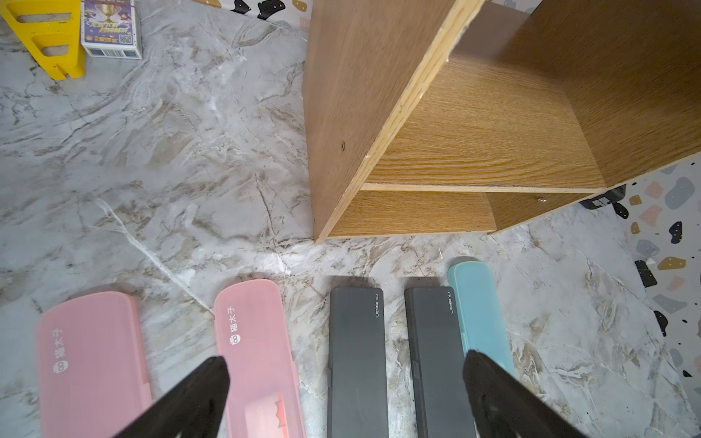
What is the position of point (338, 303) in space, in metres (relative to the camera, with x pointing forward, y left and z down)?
(0.305, 0.010, 0.089)

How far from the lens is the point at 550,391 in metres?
0.379

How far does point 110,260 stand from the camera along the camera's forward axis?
27.5 cm

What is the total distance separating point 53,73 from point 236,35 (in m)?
0.241

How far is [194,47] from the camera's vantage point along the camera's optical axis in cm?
38.2

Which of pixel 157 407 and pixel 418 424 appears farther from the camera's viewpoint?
pixel 418 424

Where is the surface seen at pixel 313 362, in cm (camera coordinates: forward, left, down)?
(30.1, 4.0, 15.5)

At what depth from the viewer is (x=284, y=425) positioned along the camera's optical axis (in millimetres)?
261

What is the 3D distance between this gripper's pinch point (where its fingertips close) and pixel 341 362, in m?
0.214

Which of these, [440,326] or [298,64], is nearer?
[440,326]

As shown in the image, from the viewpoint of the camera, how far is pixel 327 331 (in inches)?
12.43

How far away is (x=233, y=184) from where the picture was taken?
337 mm

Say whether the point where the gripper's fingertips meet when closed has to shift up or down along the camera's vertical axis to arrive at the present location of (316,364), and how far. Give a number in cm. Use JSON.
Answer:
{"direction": "down", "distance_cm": 10.7}

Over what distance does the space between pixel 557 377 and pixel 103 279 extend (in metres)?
0.639

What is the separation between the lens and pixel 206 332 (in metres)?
0.281

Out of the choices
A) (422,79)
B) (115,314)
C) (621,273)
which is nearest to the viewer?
(422,79)

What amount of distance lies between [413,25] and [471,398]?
0.144 meters

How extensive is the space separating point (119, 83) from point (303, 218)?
301 millimetres

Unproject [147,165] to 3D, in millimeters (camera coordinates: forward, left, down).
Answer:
(314, 254, -75)

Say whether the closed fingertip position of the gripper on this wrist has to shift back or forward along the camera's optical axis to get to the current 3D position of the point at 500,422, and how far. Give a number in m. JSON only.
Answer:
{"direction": "back", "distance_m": 0.019}

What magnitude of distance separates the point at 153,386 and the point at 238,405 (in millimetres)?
93

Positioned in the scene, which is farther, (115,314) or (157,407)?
(115,314)

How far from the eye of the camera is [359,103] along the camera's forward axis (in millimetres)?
169

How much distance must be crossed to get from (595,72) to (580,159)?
0.098m

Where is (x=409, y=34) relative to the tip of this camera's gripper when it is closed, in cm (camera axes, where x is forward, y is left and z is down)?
(1.6, -2.8, -13.3)

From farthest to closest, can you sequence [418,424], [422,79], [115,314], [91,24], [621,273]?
[621,273]
[91,24]
[418,424]
[115,314]
[422,79]

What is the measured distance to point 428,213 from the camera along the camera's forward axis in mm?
385
